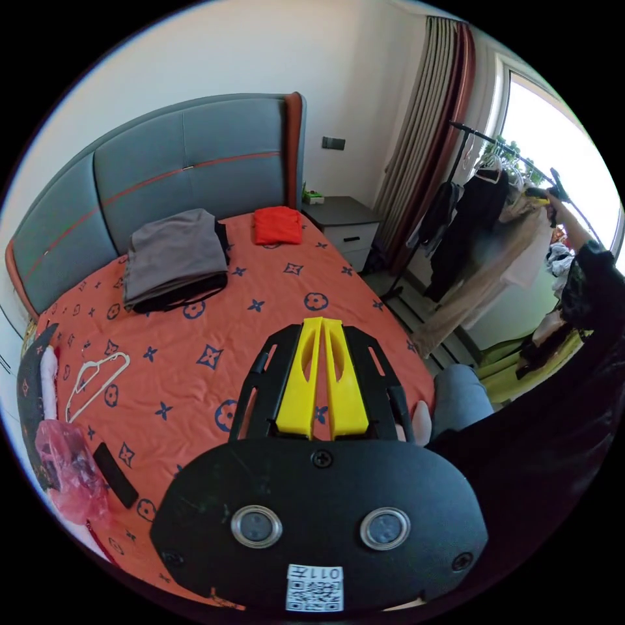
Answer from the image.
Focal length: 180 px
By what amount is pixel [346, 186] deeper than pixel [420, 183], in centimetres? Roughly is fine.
26 centimeters
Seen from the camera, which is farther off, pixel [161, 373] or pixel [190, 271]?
pixel [190, 271]
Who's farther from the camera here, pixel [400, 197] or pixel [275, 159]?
pixel [400, 197]
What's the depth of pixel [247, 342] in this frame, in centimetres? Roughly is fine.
53 centimeters
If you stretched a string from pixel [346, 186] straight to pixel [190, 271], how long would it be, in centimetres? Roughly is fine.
151 centimeters
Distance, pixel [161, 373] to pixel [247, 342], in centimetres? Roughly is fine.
30 centimeters
